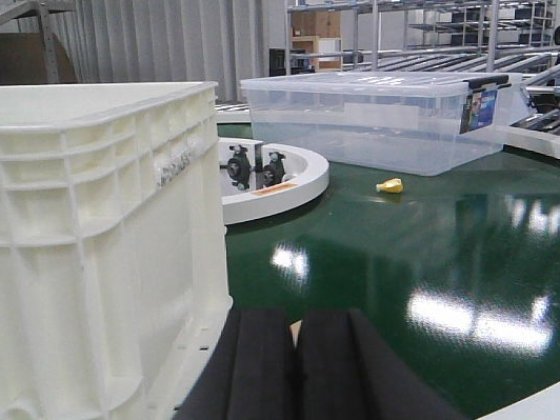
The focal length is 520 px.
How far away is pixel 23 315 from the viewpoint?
24.0 centimetres

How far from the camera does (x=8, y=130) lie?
0.212 meters

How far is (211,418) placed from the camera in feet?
0.269

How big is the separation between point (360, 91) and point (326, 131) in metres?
0.149

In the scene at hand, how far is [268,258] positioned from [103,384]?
1.336 feet

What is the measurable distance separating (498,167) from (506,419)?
0.843m

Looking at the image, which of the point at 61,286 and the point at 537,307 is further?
the point at 537,307

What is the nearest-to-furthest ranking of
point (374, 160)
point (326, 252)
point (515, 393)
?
point (515, 393) < point (326, 252) < point (374, 160)

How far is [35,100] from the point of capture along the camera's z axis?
0.515 metres

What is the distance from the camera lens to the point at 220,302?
50.5 centimetres

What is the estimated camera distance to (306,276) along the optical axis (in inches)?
24.02

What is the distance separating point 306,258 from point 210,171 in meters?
0.237

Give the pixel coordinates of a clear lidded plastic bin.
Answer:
(377, 121)

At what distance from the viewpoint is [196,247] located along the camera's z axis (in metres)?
0.460

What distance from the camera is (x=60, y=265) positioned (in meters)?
0.236

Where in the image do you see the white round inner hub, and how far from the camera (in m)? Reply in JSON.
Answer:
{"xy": [283, 190], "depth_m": 0.842}

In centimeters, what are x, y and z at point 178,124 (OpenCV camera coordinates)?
(-7.0, -5.9, 36.2)

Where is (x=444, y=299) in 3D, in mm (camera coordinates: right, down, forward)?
(171, 93, 539)

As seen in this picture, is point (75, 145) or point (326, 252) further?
point (326, 252)
